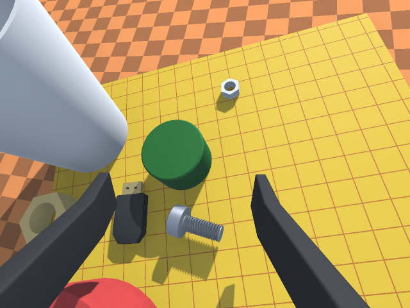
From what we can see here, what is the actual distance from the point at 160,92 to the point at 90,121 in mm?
71

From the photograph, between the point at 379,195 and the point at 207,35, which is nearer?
the point at 379,195

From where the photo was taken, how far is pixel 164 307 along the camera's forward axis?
0.462 ft

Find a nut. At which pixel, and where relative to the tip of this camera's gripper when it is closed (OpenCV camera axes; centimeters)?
[230,85], offset (3.0, -7.1, 6.4)

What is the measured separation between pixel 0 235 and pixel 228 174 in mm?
184

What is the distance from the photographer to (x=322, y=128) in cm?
15.9

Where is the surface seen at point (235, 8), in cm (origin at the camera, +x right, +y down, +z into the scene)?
(2.8, -13.4, 22.2)

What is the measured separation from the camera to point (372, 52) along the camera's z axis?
0.171 meters

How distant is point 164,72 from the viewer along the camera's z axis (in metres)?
0.209

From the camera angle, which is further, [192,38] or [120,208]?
[192,38]

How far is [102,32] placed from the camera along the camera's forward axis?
9.96 inches

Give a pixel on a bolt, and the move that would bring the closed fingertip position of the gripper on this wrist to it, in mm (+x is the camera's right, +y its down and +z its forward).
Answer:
[191,224], offset (3, 23, 19)

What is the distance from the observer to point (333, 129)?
157 mm

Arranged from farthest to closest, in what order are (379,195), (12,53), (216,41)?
(216,41), (379,195), (12,53)

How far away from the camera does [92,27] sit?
0.853 ft

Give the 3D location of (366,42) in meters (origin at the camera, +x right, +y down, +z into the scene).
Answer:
(0.117, -0.081, 0.175)

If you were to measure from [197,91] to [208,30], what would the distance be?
0.225 ft

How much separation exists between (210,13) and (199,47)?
41mm

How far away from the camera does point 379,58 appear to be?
0.551 ft

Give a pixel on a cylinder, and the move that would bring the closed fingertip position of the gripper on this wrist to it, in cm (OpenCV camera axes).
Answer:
[177, 154], offset (-0.6, -1.8, 2.5)

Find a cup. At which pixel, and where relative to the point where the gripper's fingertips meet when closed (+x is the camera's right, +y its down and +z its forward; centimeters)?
[52, 95], offset (-6.3, -4.7, -0.4)

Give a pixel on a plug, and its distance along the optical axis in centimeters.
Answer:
[131, 214], 15.8 centimeters
